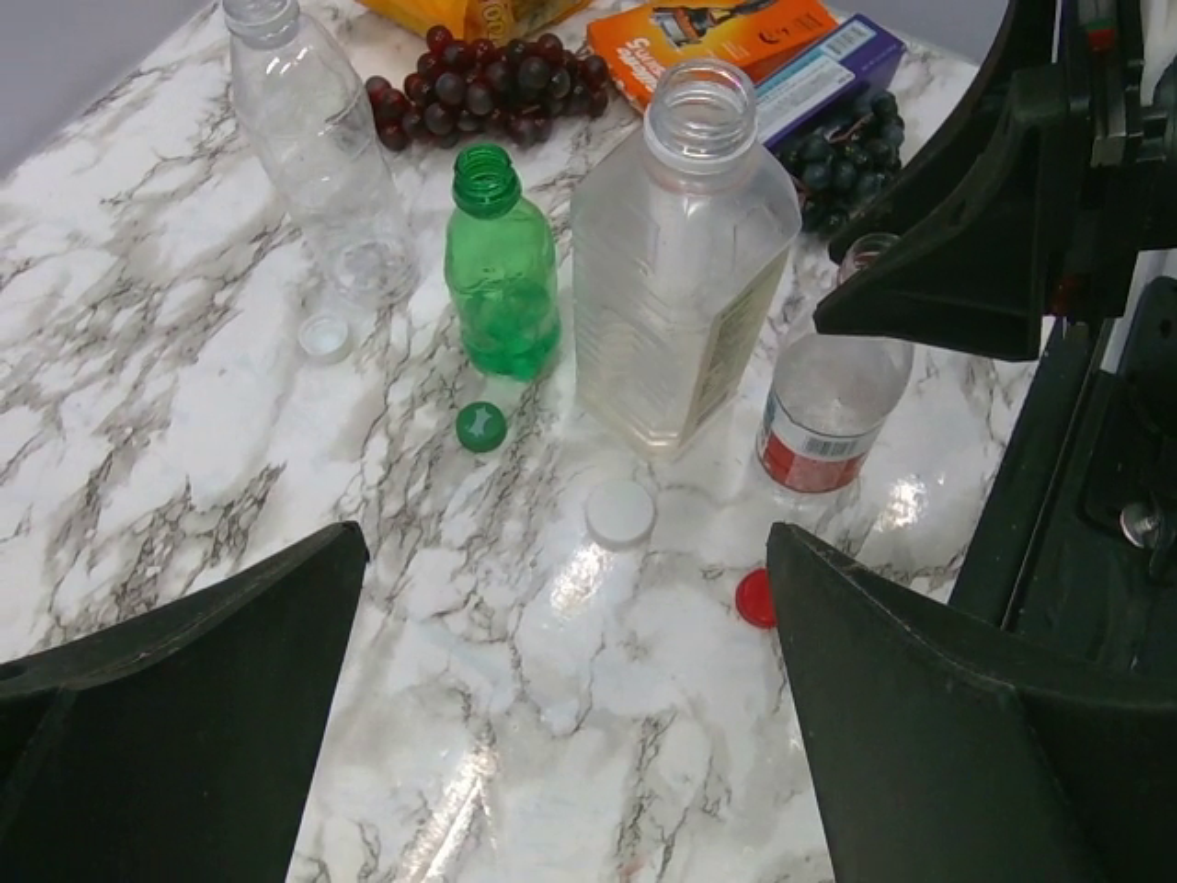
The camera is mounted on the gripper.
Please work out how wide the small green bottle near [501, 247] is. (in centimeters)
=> 6
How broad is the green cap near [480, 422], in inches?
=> 1
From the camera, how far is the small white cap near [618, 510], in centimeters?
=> 41
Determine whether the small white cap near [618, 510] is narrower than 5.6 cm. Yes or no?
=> yes
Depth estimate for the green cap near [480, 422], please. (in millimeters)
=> 431
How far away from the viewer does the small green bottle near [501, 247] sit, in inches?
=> 14
